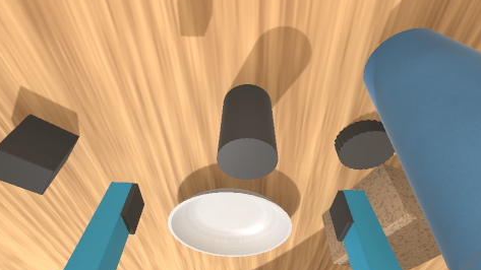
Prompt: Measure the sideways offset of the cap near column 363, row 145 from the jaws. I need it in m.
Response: Right 0.086 metres.

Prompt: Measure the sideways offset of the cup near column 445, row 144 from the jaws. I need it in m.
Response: Right 0.070 metres.

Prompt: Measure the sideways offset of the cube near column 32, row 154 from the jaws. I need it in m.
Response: Left 0.135 metres.

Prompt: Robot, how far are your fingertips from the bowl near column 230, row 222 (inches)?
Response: About 6.3 inches.

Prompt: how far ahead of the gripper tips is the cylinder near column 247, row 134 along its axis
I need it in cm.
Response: About 2.5 centimetres.

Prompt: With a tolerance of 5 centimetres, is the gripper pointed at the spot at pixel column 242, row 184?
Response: No.

